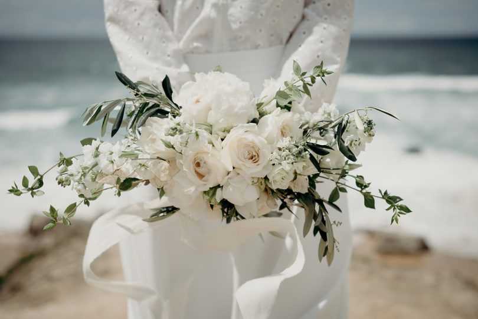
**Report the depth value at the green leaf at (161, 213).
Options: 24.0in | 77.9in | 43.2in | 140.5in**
43.2in

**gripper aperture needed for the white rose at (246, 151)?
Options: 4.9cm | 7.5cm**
7.5cm

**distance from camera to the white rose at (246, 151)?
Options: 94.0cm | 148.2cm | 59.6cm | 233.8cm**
94.0cm

